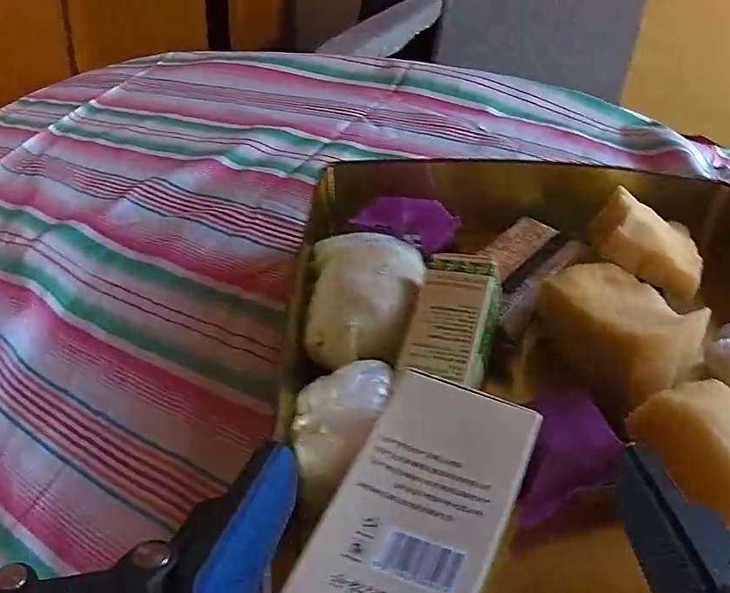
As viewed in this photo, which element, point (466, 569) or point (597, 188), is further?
point (597, 188)

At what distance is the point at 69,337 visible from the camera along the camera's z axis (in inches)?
10.85

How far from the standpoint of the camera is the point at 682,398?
177 mm

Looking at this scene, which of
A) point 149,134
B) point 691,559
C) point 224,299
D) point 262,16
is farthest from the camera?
point 262,16

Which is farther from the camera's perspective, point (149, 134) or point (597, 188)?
point (149, 134)

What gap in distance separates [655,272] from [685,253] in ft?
0.088

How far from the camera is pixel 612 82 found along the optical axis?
85.2cm

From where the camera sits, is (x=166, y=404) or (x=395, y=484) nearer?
(x=395, y=484)

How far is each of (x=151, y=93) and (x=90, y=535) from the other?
48.9cm

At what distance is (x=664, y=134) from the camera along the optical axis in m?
0.422

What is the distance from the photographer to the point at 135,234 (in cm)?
34.4

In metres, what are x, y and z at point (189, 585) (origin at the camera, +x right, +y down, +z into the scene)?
(-0.029, 0.044, 0.070)

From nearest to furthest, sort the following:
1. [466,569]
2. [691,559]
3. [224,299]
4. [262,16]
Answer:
[691,559], [466,569], [224,299], [262,16]

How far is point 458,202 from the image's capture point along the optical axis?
32.3 centimetres

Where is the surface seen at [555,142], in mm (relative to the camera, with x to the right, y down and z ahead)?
(166, -139, 432)

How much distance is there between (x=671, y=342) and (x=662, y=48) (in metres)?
0.856

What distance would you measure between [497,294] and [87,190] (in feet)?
1.129

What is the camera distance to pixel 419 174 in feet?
1.020

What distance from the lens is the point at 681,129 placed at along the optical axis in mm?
833

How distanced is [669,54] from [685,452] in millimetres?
904

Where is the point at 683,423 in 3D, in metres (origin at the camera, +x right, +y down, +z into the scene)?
(0.119, 0.049, 0.170)

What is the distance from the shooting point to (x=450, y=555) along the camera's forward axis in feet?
0.444

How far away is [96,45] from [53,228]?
2.050 feet
